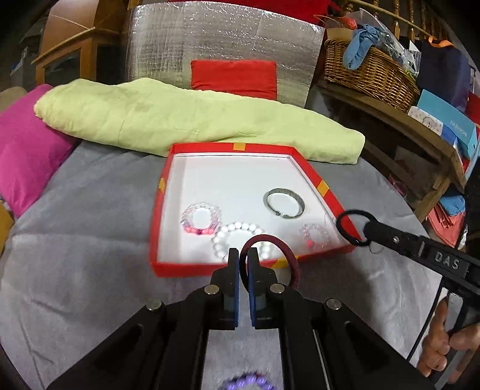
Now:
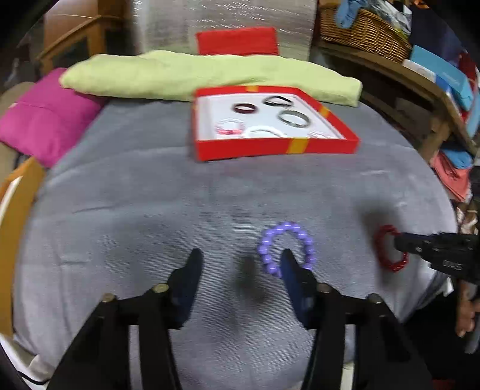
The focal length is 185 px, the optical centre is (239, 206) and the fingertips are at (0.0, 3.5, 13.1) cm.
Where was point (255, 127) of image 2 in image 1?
[233, 226]
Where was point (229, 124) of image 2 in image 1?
[201, 212]
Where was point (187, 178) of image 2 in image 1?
[143, 299]
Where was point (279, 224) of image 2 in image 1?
[242, 378]
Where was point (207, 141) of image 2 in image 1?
[164, 263]
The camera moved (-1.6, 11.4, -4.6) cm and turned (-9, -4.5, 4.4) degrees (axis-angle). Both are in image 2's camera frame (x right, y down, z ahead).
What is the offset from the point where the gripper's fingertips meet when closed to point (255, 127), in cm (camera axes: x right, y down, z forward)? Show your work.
Same point in image 1: (233, 226)
Lens distortion: too large to triangulate
Estimated depth ≈ 27.7 cm
Right of the camera ≈ 2.6 cm
Down from the camera ≈ -12.6 cm
Offset = (right, down, depth) − fingertips = (2.6, -12.6, 27.7) − (0.0, 3.5, 13.1) = (2.6, -16.1, 14.6) cm
Would closing now pinch that exact spot? no
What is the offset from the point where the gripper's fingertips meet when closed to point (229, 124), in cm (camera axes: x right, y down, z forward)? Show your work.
Same point in image 1: (201, 212)
Lens distortion: too large to triangulate
Estimated depth ≈ 29.5 cm
Right of the camera ≈ -1.7 cm
Down from the camera ≈ -14.1 cm
Offset = (right, down, depth) − fingertips = (-1.7, -14.1, 29.5) − (0.0, 3.5, 13.1) = (-1.7, -17.6, 16.4) cm
Would closing now pinch that exact spot? no
